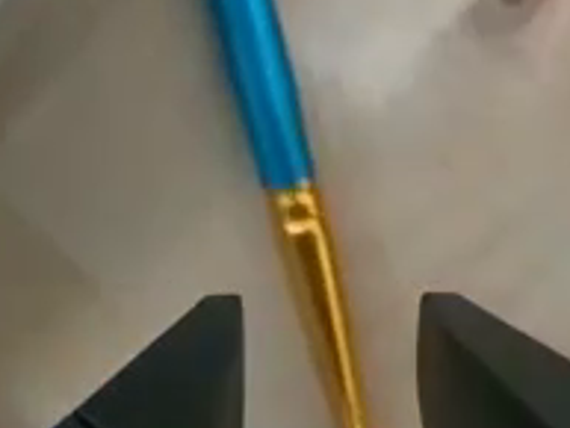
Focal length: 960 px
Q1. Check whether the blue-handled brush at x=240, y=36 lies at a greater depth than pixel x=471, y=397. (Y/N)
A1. Y

